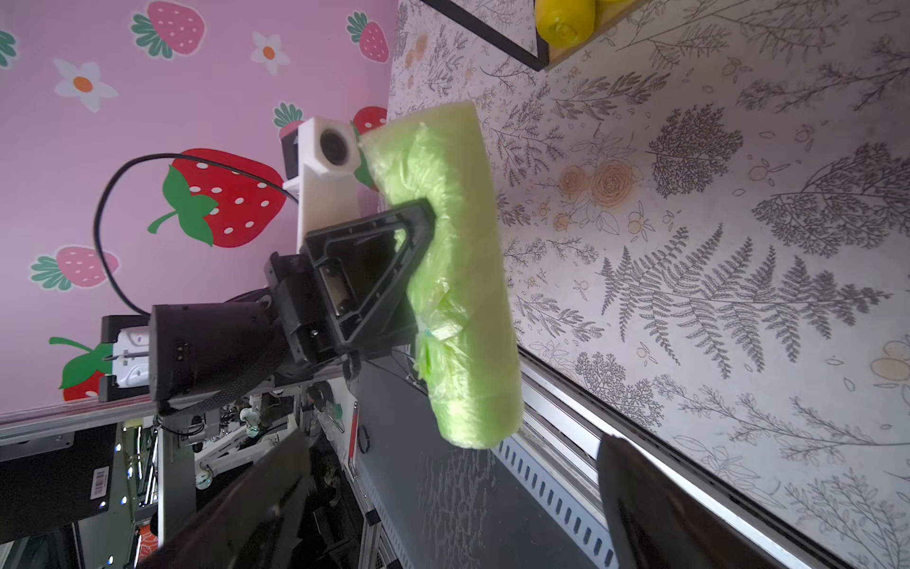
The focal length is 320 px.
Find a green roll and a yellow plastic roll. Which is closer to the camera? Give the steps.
Green roll: at (424, 152), depth: about 14.1 cm
Yellow plastic roll: at (567, 18), depth: about 27.4 cm
Comparison: 14.1 < 27.4
Closer to the camera: green roll
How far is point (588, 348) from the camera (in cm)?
31.1
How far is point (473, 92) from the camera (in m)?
0.440
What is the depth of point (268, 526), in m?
0.083
